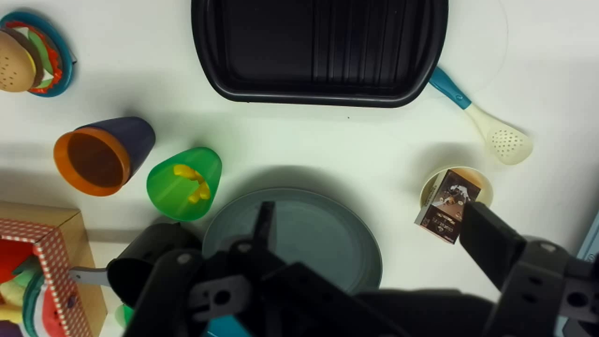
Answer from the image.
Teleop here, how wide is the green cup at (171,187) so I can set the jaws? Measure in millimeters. Probably around 88mm.
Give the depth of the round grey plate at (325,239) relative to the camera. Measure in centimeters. The camera is 49cm from the round grey plate at (325,239).
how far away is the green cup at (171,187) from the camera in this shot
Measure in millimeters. Estimated at 427mm.
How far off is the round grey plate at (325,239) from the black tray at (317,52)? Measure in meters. Roughly 0.25m.
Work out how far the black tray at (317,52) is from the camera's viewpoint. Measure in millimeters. The black tray at (317,52) sits about 378mm away.
